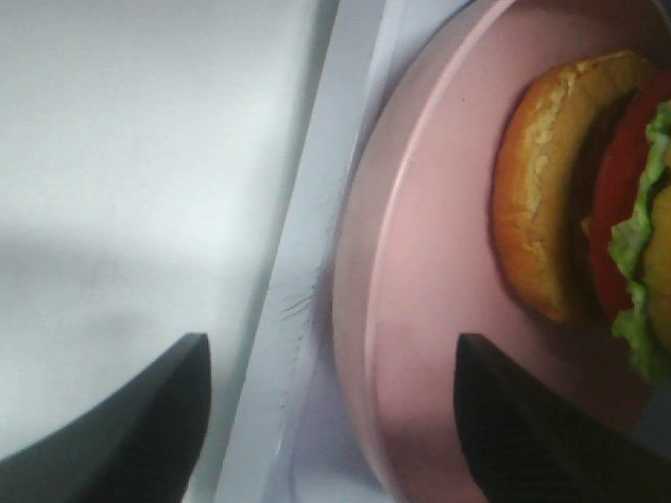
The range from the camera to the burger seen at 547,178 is 197 mm.
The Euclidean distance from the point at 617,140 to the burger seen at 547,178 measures 26 mm.
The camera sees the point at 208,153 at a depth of 189 mm.
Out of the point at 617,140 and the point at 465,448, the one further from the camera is the point at 617,140.
